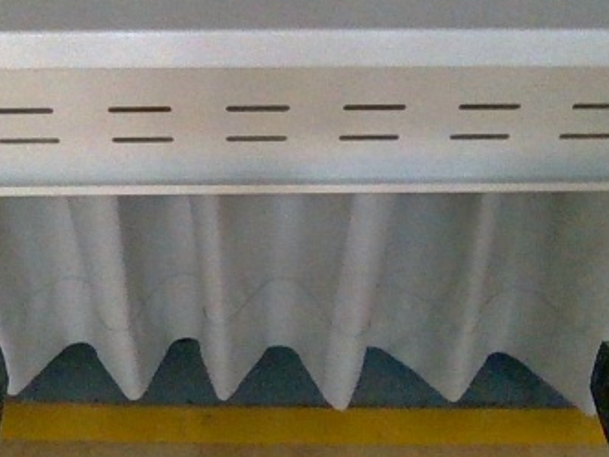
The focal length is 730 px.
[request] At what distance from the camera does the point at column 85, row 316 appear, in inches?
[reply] approximately 30.5 in
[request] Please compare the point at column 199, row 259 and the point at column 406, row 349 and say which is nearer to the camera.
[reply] the point at column 199, row 259
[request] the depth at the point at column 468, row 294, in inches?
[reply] approximately 30.9 in
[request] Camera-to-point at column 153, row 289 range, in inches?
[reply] approximately 29.8 in
